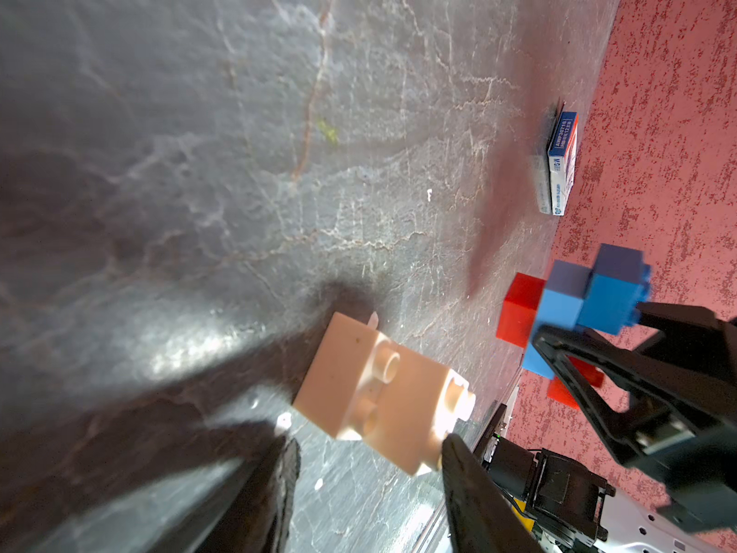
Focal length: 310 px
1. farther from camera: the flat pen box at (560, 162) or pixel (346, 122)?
flat pen box at (560, 162)
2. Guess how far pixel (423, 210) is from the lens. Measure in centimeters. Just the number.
13.8
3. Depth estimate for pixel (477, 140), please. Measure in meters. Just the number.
0.171
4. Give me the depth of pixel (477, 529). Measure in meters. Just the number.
0.065
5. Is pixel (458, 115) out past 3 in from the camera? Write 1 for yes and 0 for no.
1
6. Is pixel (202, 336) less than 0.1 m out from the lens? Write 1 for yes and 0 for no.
1
